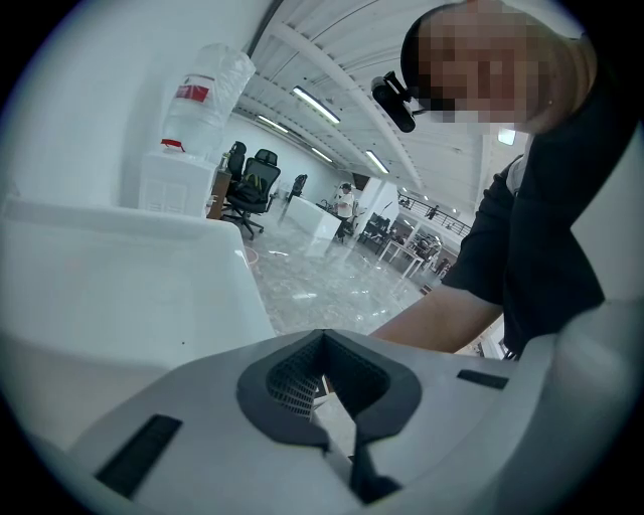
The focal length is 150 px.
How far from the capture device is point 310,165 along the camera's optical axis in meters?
5.041

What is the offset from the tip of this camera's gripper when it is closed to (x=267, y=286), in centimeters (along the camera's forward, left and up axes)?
(136.8, 57.4, -24.0)

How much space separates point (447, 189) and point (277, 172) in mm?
4495

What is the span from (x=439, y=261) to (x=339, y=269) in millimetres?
4025

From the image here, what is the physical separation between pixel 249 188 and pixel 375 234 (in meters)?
4.274

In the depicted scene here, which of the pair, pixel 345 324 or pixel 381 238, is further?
pixel 381 238

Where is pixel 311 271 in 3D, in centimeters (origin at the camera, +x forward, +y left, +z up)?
(212.4, 16.0, -19.3)

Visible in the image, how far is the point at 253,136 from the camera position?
3957mm

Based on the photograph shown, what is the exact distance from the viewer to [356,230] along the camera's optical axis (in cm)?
522.1

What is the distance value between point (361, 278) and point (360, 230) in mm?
2850

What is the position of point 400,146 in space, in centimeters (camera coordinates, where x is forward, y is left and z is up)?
(288.6, -185.3, 264.1)

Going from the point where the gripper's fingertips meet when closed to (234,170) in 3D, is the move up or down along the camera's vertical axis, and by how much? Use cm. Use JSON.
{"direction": "up", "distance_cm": 127.8}

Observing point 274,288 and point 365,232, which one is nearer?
point 274,288

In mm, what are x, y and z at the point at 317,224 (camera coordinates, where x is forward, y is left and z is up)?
(3566, 126, 783)

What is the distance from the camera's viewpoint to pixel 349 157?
5.169 meters

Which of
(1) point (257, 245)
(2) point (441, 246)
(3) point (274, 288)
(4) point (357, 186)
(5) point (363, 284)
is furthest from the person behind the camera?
(4) point (357, 186)

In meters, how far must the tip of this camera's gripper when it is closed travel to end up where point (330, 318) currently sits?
1.506

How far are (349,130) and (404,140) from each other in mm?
1610

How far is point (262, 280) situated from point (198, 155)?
1263 millimetres

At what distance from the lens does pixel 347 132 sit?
3.621 metres

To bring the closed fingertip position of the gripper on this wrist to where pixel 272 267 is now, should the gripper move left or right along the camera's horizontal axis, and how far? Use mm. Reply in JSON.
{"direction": "left", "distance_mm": 620}

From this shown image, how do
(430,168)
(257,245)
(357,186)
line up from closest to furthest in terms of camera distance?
1. (257,245)
2. (430,168)
3. (357,186)

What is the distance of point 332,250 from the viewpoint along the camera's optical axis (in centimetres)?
323.5

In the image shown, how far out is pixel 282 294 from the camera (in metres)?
1.485

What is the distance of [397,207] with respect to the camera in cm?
508.2

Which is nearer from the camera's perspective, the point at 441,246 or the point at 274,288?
the point at 274,288

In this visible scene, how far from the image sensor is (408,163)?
11.035 feet
